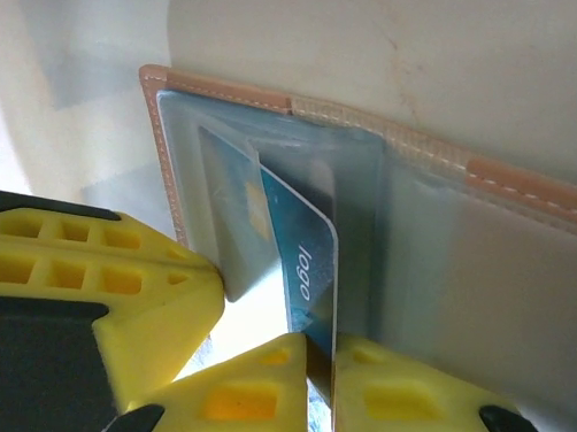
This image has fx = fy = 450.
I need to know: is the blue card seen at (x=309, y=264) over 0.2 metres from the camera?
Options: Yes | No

No

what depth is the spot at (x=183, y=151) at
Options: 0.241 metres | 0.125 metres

0.125 metres

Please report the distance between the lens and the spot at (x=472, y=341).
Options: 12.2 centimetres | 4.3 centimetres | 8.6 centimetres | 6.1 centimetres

8.6 centimetres

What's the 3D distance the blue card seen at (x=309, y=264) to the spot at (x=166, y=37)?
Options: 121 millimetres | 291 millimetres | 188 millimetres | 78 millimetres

78 millimetres

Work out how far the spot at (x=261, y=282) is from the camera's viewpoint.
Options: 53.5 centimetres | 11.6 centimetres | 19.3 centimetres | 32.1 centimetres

11.6 centimetres

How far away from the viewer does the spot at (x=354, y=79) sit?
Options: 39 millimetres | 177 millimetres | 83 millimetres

83 millimetres

